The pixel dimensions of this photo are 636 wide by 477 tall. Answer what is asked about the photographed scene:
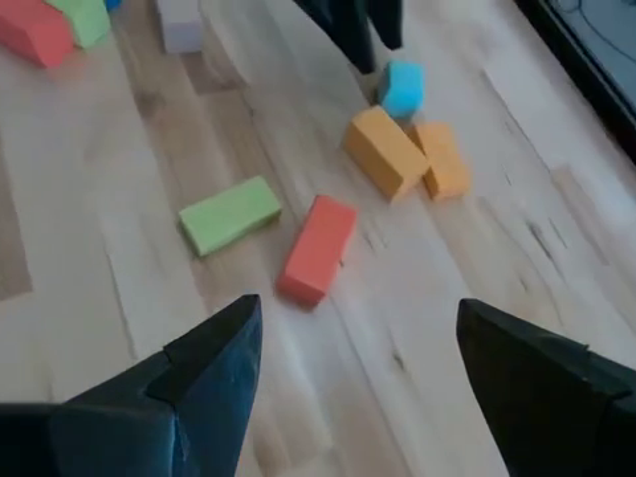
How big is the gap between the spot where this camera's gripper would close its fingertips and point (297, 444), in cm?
16.7

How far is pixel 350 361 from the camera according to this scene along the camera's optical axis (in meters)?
0.268

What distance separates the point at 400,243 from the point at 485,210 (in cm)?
8.1

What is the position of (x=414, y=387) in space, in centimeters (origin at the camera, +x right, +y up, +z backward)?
(6.0, -9.4, -26.9)

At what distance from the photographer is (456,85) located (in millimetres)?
387

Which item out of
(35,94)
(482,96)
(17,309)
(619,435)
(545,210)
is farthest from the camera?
(482,96)

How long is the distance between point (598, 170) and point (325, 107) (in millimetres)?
252

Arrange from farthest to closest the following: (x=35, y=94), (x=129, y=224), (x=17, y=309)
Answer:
(x=35, y=94)
(x=129, y=224)
(x=17, y=309)

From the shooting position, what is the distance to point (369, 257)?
0.299 metres

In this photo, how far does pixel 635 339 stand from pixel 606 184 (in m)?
0.138

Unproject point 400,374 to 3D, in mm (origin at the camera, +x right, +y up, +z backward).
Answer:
(52, -86, -271)

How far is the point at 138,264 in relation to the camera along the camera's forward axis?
10.46 inches

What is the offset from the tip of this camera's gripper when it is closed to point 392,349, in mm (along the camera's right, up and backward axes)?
(36, -52, -167)

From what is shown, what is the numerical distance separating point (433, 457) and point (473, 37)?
1.240ft

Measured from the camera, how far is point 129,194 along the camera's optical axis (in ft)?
0.929

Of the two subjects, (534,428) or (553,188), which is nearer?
(534,428)

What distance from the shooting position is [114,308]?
9.94 inches

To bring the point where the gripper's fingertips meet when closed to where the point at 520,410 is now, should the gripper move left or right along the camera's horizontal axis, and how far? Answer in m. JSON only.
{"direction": "right", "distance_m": 0.025}

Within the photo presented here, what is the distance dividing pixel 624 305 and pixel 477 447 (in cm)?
17.2

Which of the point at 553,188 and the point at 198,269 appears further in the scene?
the point at 553,188

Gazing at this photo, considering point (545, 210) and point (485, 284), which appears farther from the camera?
point (545, 210)

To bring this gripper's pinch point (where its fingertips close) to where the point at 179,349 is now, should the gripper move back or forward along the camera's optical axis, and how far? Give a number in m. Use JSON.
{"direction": "back", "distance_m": 0.034}

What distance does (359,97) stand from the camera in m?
0.358

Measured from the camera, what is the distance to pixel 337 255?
26.3cm

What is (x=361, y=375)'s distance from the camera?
0.265 metres

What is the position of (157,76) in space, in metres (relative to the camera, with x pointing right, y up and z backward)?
(-0.121, 0.122, -0.325)

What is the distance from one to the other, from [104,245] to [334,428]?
0.584ft
